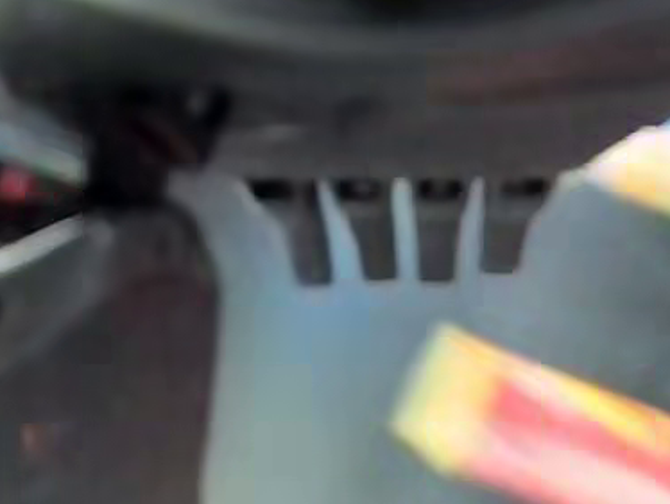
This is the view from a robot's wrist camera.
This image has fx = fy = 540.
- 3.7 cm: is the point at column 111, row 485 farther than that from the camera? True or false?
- True
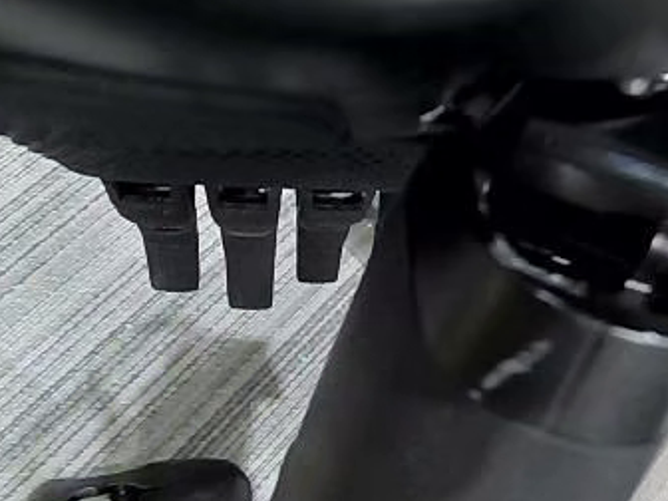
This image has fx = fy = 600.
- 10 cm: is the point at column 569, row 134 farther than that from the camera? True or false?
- False
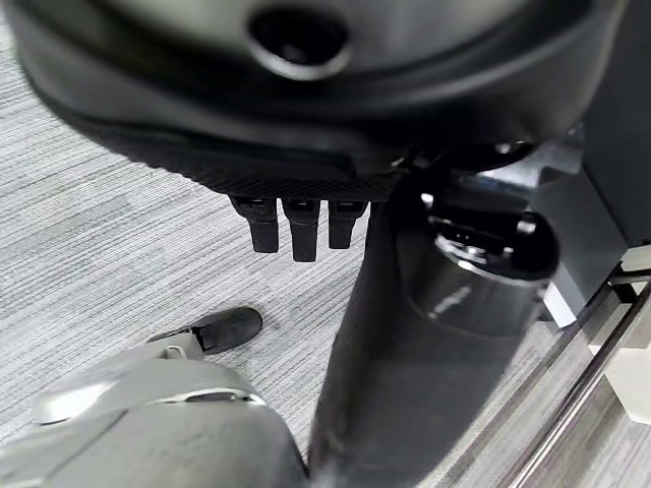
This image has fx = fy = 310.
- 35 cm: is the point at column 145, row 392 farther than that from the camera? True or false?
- False
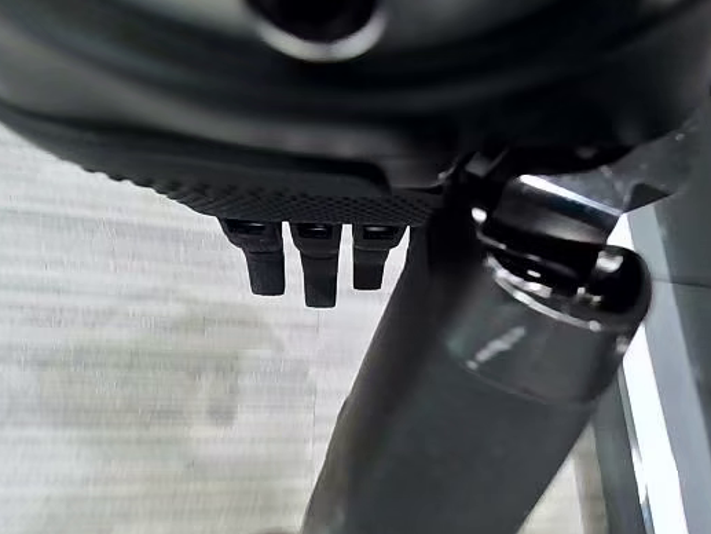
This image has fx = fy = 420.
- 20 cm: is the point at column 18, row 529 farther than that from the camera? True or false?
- True
